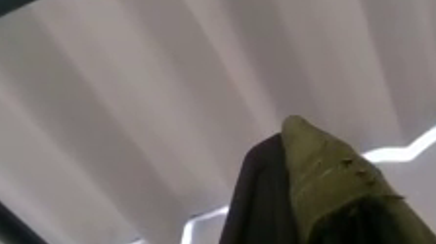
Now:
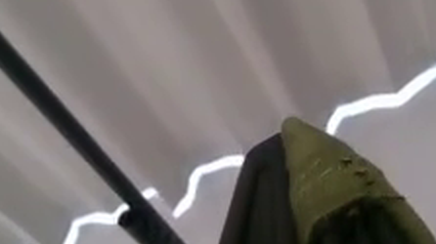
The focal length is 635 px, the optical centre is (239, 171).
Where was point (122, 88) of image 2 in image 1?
[113, 142]
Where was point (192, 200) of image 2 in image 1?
out of view
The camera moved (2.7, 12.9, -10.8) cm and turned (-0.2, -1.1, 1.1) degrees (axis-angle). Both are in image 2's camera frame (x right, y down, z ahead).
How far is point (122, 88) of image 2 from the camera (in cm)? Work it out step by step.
Match in image 1: (113, 142)
Lens distortion: small
With the camera's turn undone = (113, 142) rotated by (0.2, 1.1, -1.1) degrees = (125, 142)
Shift in y = 142 − 88 = 54 px
Pixels from centre = 142 − 171 = -29 px
Depth = (focal length × move down − pixels from centre × move ahead) ÷ shift = (635 × 12.9 − (-29) × (-10.8)) ÷ 54 = (8191.5 − 313.2) ÷ 54 = 7878.3 ÷ 54 = 145.9 cm
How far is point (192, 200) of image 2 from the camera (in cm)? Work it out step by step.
Match in image 1: out of view, so can't triangulate
Depth ≈ 170.5 cm
